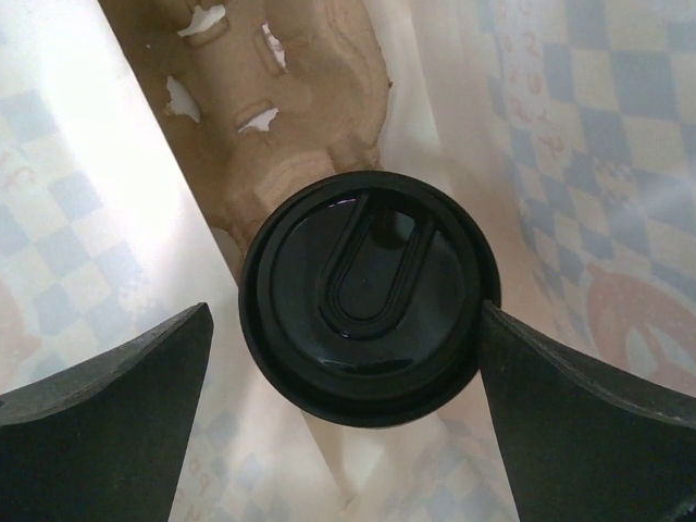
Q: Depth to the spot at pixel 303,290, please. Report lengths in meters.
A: The camera is 0.152m from the spot at pixel 303,290.
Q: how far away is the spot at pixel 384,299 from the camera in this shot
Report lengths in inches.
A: 5.9in from the camera.
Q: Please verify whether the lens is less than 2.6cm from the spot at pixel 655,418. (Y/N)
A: N
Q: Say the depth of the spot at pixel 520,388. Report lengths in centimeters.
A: About 11.0cm from the camera.
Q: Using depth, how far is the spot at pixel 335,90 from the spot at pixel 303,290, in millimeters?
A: 94mm
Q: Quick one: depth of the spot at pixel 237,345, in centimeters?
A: Depth: 17.2cm.
